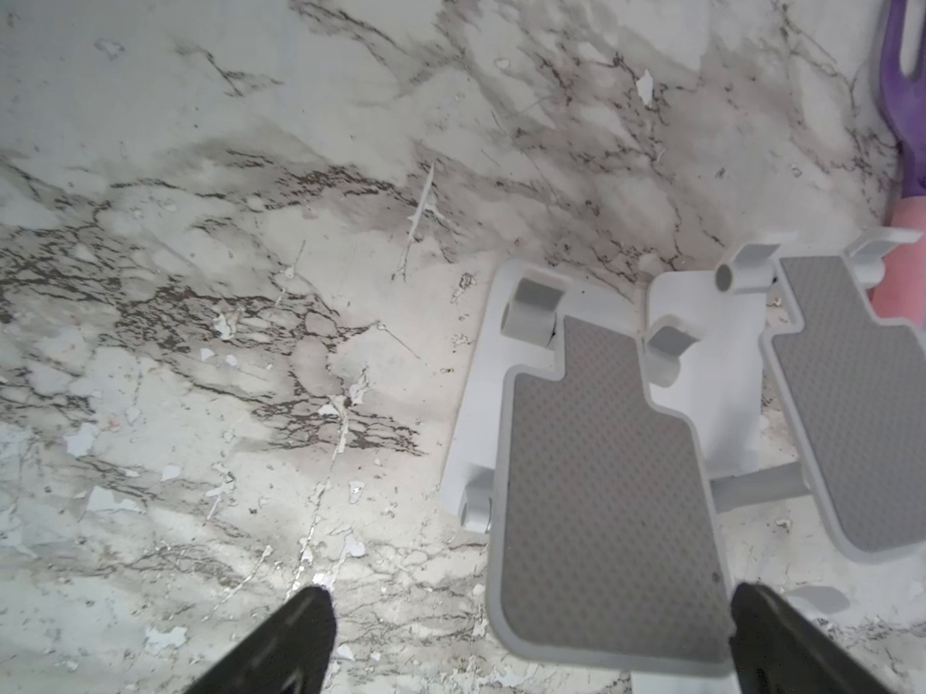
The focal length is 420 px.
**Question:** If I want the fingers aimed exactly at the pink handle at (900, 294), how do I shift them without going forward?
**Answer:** I'd say 19.9cm to the right and 2.2cm up.

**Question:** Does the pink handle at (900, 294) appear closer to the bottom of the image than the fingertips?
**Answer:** No.

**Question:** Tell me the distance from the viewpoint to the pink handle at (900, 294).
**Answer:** 22.5cm or so.

